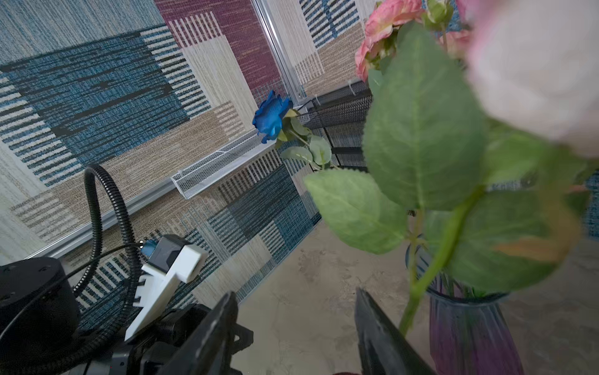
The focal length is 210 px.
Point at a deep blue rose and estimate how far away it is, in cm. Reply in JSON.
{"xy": [271, 112], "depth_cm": 29.5}
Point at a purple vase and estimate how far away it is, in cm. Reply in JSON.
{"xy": [473, 347], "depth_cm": 24.5}
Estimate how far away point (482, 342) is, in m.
0.245
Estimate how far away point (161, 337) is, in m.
0.210
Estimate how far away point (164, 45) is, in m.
0.544
